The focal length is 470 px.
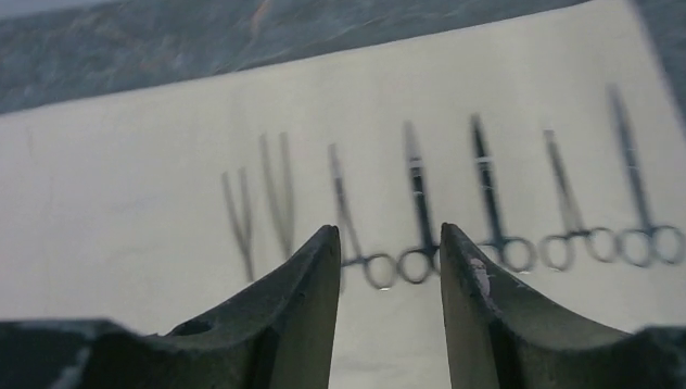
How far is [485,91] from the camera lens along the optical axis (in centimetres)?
39.7

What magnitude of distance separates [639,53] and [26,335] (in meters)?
0.477

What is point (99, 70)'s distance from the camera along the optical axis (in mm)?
442

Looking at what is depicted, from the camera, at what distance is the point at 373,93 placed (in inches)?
16.00

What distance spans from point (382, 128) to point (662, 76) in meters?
0.258

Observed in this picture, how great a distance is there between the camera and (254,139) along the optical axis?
408mm

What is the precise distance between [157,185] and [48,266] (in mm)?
103

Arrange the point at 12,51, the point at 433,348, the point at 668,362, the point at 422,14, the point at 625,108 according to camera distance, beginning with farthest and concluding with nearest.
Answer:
the point at 12,51 > the point at 422,14 > the point at 625,108 > the point at 433,348 > the point at 668,362

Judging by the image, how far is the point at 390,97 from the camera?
0.404m

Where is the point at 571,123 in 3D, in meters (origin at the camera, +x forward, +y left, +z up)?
(0.384, -0.197, 0.061)

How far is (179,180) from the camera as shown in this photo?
0.406 metres

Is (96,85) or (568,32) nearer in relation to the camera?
(568,32)

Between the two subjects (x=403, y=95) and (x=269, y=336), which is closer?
(x=269, y=336)

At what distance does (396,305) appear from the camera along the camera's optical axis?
14.40 inches

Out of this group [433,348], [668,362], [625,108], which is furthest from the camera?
[625,108]

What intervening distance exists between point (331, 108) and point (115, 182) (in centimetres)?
19.0

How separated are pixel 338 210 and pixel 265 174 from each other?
0.224 ft

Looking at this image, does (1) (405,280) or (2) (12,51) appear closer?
(1) (405,280)

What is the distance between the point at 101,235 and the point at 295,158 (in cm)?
16.7

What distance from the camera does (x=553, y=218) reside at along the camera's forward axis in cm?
36.8

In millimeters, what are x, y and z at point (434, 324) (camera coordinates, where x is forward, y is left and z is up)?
(360, -71, -100)

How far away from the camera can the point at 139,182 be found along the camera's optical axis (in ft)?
1.342

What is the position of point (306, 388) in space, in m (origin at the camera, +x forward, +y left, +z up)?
(0.093, 0.007, -0.037)
